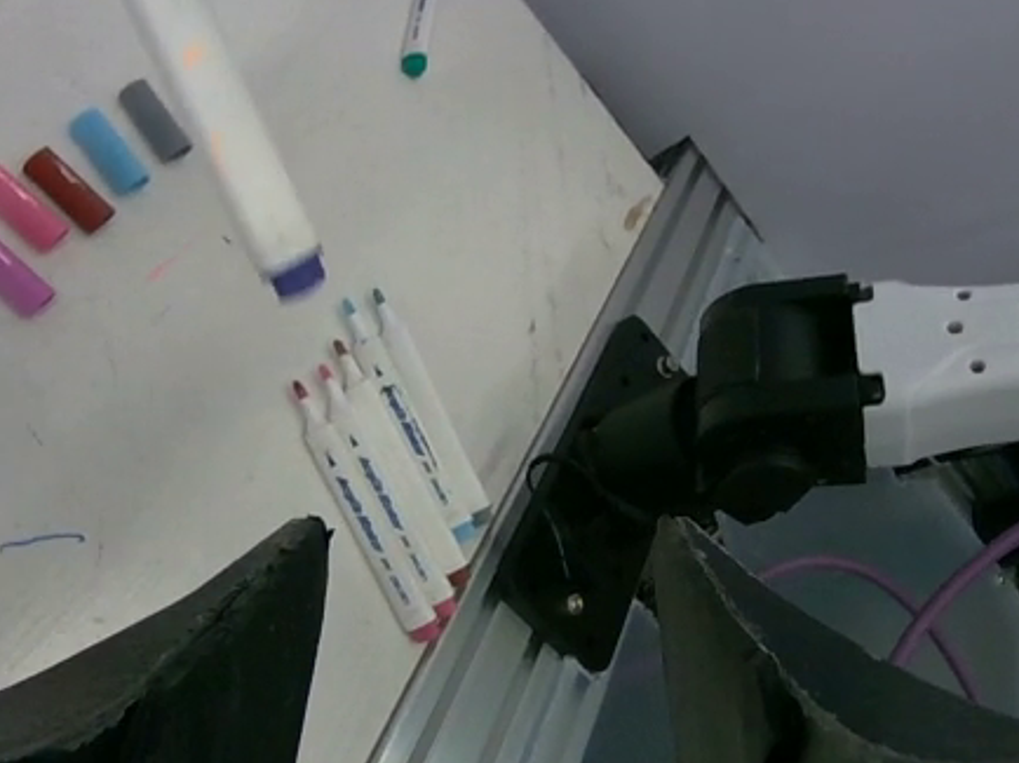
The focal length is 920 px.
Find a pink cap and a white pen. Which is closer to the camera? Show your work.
Pink cap: pixel (1, 193), depth ~ 29.3 cm
White pen: pixel (348, 489), depth ~ 35.2 cm
Depths: 29.3 < 35.2
Answer: pink cap
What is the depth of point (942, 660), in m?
0.677
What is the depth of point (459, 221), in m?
0.461
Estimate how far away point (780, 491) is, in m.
0.367
